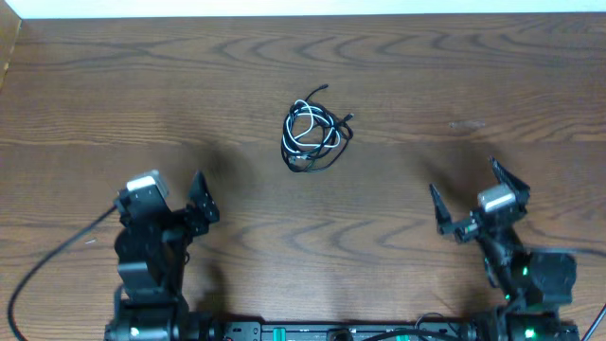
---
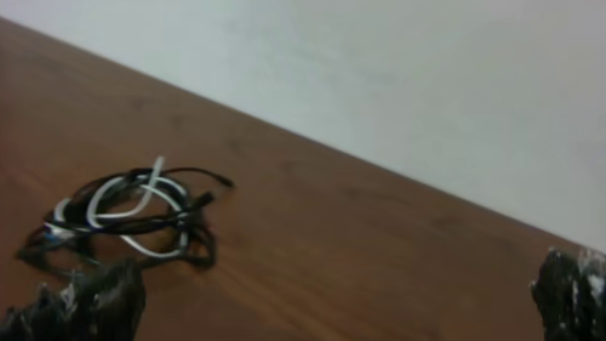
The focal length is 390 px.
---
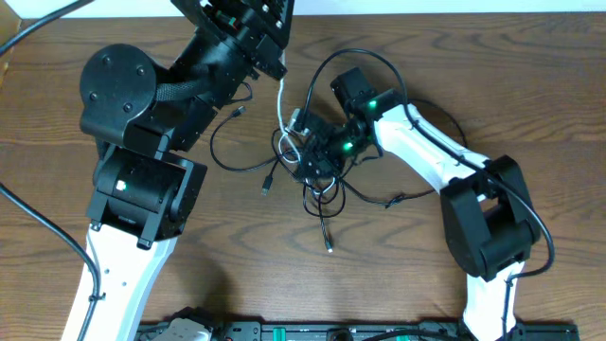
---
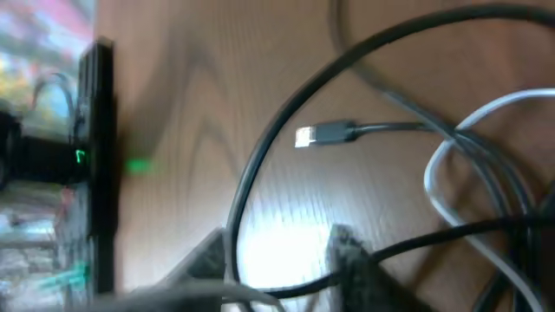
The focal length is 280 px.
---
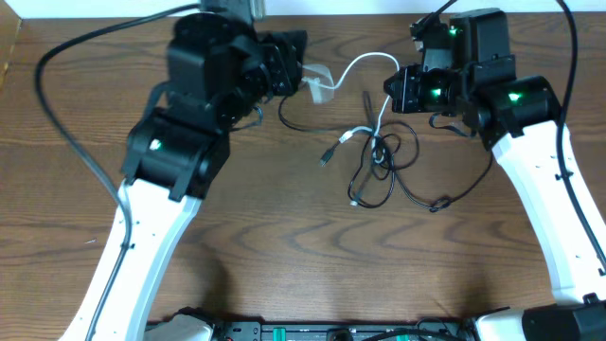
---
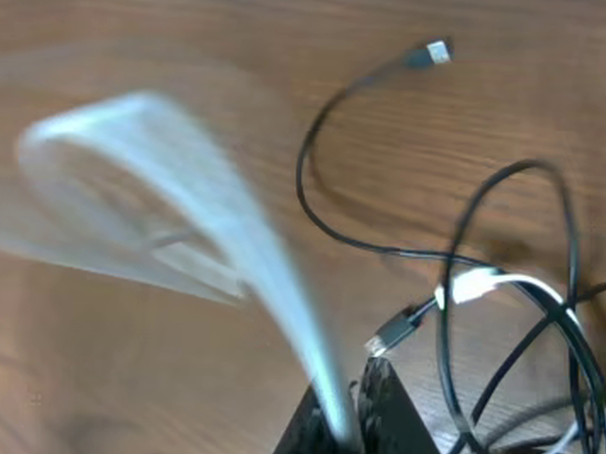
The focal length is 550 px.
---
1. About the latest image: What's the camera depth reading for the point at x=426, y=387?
0.361m, roughly.
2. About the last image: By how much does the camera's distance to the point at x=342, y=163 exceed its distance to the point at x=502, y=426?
Around 0.088m, I think.
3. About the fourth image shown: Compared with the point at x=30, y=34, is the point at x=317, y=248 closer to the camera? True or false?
True
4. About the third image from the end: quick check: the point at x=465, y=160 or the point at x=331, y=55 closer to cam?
The point at x=465, y=160, I think.
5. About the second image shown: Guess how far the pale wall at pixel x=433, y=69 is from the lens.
The pale wall at pixel x=433, y=69 sits about 0.547m away.
